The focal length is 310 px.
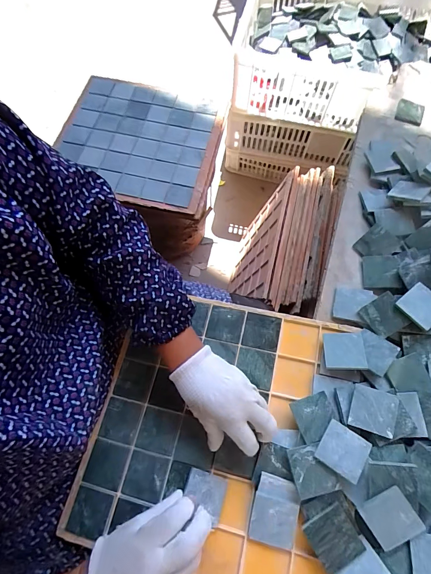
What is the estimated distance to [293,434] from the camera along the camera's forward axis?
38.2 centimetres

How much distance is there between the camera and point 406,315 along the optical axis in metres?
0.414

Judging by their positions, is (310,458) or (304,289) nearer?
(310,458)

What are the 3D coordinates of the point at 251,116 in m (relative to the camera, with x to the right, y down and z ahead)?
(0.092, -0.434, 0.793)

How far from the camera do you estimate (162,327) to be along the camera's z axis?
0.358m

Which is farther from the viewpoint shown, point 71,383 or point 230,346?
point 230,346

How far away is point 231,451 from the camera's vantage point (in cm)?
38.2

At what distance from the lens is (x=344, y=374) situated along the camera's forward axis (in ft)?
1.332

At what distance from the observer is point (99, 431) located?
1.330ft

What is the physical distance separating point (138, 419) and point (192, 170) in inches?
19.23

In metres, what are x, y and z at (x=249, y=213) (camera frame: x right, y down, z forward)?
(0.114, -0.249, 1.052)

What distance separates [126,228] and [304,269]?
391 mm

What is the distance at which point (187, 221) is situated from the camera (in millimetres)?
818

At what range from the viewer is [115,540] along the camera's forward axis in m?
0.307

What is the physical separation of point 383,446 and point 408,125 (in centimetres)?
53.7

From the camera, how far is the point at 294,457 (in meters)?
0.356

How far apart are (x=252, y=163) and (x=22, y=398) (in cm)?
91.7

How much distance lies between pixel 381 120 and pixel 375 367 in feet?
1.466

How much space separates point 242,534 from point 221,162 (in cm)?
96.4

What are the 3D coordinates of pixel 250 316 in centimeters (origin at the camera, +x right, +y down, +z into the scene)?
(5.2, 4.4, 45.9)

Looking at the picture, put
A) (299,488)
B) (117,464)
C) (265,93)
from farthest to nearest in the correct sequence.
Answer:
(265,93), (117,464), (299,488)

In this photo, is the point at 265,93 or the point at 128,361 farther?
the point at 265,93

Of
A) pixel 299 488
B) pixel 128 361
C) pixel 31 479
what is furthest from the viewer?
pixel 128 361
